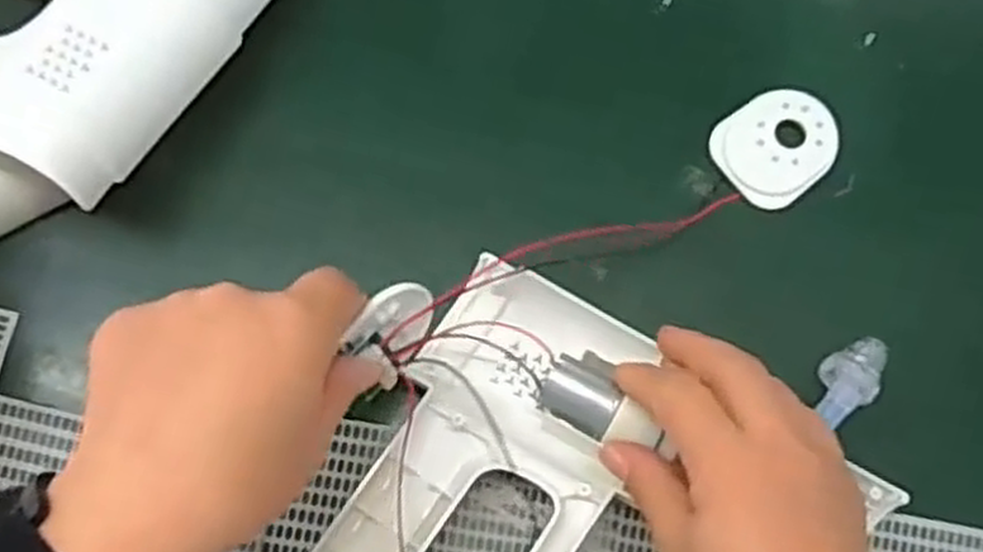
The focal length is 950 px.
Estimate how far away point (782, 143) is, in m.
0.44
